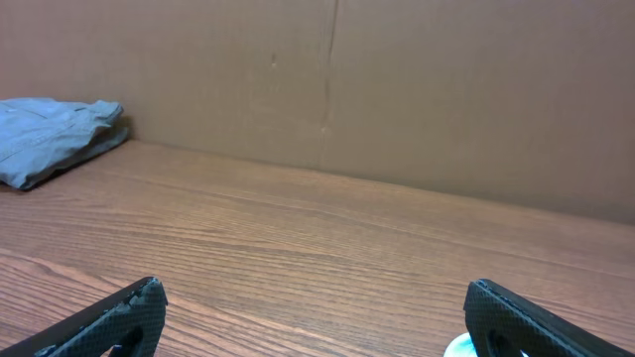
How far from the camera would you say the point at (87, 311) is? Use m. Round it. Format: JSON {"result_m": 0.07}
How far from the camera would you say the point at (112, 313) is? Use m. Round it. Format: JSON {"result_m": 0.07}
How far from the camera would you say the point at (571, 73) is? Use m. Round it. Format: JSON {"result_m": 0.49}
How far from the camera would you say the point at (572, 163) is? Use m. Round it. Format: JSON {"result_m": 0.54}
